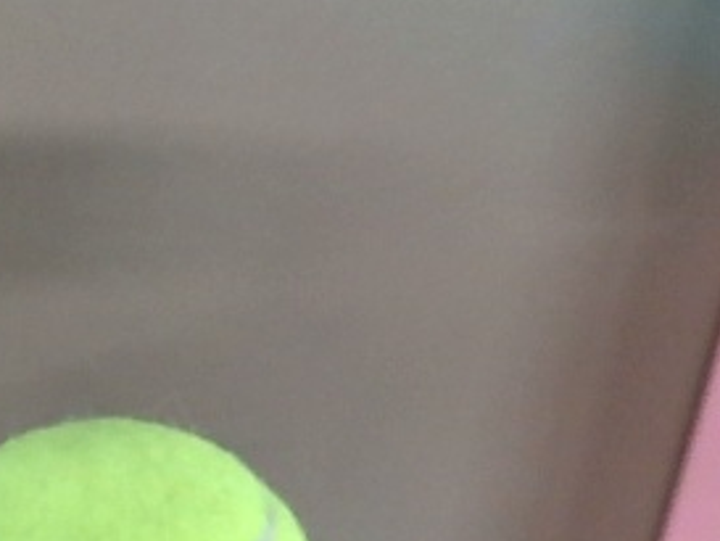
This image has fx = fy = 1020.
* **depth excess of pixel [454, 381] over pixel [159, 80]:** 8.2 cm
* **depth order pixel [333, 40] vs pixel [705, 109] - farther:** pixel [705, 109]
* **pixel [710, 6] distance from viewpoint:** 30.0 cm
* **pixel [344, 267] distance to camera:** 24.9 cm
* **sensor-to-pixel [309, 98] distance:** 22.7 cm
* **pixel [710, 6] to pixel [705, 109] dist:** 3.0 cm
